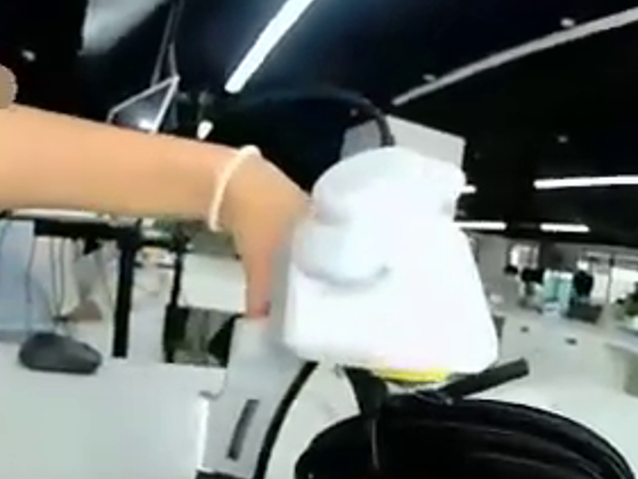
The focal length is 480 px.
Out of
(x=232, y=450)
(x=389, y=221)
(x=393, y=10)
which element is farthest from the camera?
(x=393, y=10)

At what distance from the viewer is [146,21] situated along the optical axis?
2.609 ft

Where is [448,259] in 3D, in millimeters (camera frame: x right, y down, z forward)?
(41, 6, 148)

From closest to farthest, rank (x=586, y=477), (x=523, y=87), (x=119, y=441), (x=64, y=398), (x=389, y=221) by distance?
(x=586, y=477) < (x=389, y=221) < (x=119, y=441) < (x=64, y=398) < (x=523, y=87)

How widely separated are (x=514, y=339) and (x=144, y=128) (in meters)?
2.531

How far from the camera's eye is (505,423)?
0.098 m

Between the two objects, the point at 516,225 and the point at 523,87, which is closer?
the point at 523,87

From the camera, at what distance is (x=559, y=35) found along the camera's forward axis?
9.233ft

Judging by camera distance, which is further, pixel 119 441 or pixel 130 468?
pixel 119 441

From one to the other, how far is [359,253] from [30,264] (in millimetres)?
1107

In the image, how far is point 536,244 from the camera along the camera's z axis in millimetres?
5151

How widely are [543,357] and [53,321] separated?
2428mm

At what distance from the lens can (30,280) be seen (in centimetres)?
100.3

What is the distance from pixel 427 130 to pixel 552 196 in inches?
66.11

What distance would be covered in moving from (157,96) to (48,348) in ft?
1.656

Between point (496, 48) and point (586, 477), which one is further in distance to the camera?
point (496, 48)

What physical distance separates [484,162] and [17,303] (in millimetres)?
5354

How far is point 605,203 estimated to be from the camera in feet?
16.331

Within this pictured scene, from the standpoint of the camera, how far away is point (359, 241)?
0.137 metres

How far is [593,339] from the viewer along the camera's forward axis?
7.430ft

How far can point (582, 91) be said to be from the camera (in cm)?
359.2

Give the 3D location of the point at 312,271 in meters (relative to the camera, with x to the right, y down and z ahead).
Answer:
(-0.002, 0.009, 0.143)

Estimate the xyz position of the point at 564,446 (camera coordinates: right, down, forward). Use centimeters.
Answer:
(5.7, 4.7, 9.4)
